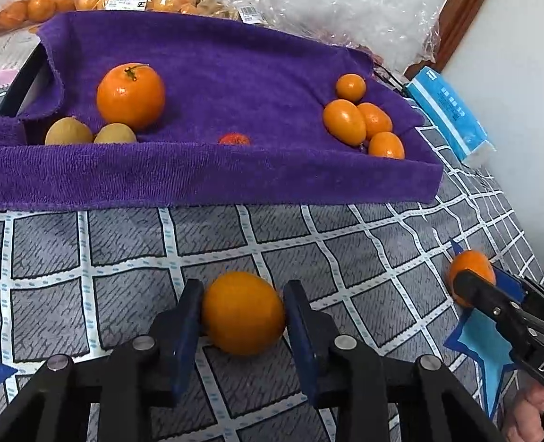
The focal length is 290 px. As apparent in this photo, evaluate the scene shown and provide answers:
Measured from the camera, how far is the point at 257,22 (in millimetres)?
306

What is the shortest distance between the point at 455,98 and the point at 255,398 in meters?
0.445

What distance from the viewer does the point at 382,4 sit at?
0.933 feet

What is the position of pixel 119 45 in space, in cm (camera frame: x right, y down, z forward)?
(-13.5, -16.1, 20.2)

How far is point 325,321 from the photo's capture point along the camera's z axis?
9.0cm

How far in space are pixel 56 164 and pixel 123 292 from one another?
2.45 inches

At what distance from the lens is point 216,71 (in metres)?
0.232

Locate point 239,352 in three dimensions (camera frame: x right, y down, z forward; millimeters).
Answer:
(-11, 49, 100)

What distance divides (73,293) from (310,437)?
4.62 inches

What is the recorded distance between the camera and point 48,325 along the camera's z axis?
8.5 centimetres

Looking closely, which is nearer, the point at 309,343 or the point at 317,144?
the point at 309,343

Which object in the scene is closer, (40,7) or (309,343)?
(309,343)

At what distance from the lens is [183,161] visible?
4.79 inches

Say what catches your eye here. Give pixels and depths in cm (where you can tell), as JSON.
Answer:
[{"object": "small red fruit", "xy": [234, 139]}, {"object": "small orange", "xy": [243, 312], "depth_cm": 9.9}, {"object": "purple towel", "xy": [201, 174], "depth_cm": 13.0}]

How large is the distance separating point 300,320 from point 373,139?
184mm

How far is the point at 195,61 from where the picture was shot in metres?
0.231

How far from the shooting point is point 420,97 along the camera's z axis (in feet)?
1.252

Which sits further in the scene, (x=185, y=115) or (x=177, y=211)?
(x=185, y=115)
